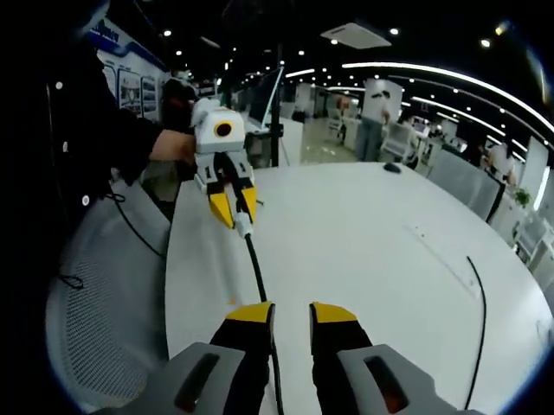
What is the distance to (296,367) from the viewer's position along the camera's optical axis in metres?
0.173

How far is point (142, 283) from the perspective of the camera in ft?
0.721

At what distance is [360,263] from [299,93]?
234.25 inches

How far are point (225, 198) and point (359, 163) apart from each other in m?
0.801

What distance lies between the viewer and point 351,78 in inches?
163.25

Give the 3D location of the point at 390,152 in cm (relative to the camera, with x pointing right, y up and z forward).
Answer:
(174.1, 100.5, 249.7)

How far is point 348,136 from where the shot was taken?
12.630ft

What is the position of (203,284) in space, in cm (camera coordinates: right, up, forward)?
(-13.4, -11.9, 27.1)

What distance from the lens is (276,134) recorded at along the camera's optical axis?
751mm

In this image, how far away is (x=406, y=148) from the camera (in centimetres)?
219.9

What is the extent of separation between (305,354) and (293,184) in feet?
1.606

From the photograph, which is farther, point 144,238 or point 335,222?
point 335,222

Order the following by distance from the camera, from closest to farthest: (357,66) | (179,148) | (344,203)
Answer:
1. (179,148)
2. (344,203)
3. (357,66)

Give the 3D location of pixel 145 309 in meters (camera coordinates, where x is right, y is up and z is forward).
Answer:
(-0.215, -0.148, 0.196)

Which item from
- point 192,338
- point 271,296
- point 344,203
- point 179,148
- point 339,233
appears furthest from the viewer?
point 344,203

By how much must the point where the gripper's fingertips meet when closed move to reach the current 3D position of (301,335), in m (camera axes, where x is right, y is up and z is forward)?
(0.021, -0.106, 0.087)

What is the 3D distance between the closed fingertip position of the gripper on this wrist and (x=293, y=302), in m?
0.153

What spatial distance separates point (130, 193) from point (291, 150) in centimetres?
201.2

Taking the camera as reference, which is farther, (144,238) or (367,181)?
(367,181)

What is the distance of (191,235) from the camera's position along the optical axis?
1.202ft

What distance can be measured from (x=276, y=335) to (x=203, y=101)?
14.16 inches

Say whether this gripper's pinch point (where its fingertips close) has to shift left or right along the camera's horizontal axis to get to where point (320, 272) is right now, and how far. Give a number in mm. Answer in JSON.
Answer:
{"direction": "right", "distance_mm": 62}

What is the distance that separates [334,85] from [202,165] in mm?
6139

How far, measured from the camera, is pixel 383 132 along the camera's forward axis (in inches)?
112.15

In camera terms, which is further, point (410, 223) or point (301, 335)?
point (410, 223)

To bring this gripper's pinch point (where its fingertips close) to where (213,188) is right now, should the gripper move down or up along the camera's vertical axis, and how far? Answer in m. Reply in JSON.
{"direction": "up", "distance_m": 0.097}

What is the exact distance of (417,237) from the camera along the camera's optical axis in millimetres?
393
